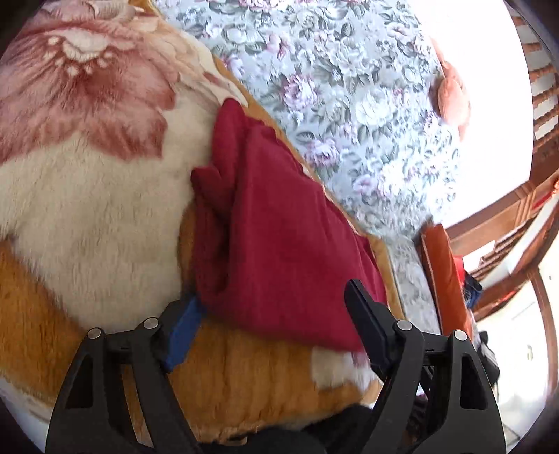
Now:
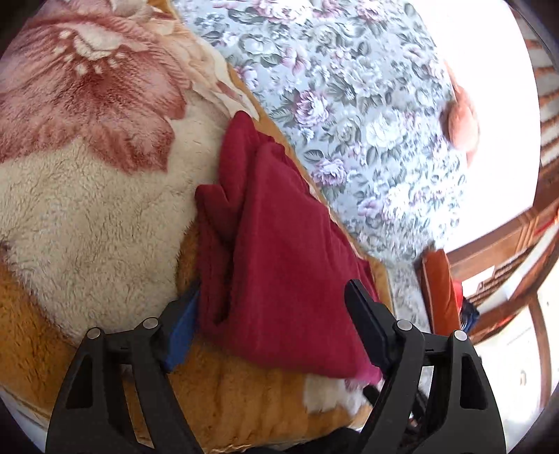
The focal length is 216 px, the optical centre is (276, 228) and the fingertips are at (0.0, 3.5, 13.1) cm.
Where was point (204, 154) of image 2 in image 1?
[197, 139]
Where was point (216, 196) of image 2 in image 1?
[211, 177]
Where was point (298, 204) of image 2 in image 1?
[292, 184]
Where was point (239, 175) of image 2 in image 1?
[232, 157]
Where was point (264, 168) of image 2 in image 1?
[256, 151]
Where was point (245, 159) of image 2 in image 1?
[236, 143]
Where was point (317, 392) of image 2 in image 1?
[325, 367]
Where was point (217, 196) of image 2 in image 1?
[212, 177]
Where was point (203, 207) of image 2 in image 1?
[199, 187]
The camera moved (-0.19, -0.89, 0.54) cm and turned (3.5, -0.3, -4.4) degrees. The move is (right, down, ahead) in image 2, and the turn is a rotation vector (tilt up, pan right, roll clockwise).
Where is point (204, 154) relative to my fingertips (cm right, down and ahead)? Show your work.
Match in image 1: (197, 139)
Lens distortion: too large to triangulate
Estimated depth ≈ 15.4 cm
Right of the camera ≈ -5.6 cm
Down from the camera ≈ -5.8 cm
Offset = (right, down, depth) - fingertips = (-5.6, -5.8, 15.4) - (0.0, 3.5, 13.1) = (-5.6, -9.3, 2.3) cm
Would closing now pinch that exact spot? no
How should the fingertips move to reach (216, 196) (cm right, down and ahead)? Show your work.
Match in image 1: (211, 177)
Lens distortion: too large to triangulate
Estimated depth ≈ 12.8 cm
Right of the camera ≈ -3.7 cm
Down from the camera ≈ -2.0 cm
Offset = (right, down, depth) - fingertips = (-3.7, -2.0, 12.8) - (0.0, 3.5, 13.1) = (-3.7, -5.5, -0.3) cm
Would closing now pinch that exact spot? no
